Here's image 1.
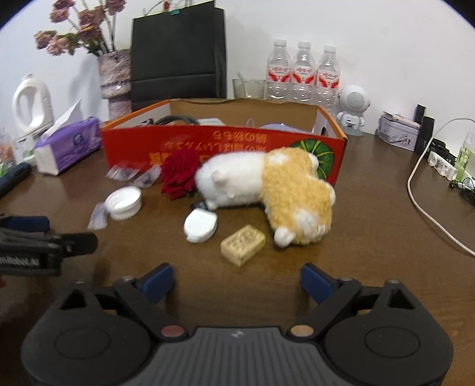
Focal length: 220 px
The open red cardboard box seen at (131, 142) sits 25.9 centimetres from the camera.
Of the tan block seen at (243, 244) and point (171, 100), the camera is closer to the tan block seen at (243, 244).
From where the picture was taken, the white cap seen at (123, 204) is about 20.8 centimetres away.
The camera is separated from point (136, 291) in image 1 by 7.7 centimetres.
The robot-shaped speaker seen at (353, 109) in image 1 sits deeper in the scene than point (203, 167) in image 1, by 24.6 centimetres.
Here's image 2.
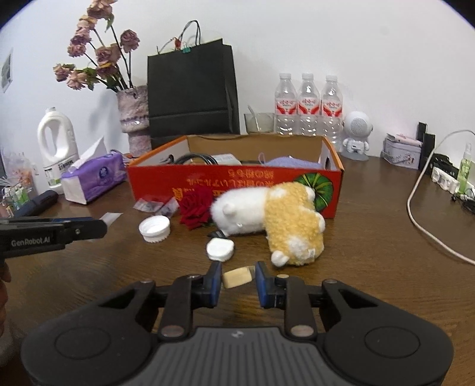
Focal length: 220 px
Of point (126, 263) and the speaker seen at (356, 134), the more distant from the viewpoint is the speaker seen at (356, 134).
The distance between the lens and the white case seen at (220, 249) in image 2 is 22.7 centimetres.
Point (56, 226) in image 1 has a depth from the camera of 19.8 centimetres.
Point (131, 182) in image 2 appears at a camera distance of 33.6 centimetres.
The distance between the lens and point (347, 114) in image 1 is 48.2 centimetres.
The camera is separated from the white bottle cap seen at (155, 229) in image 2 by 26.1 centimetres.
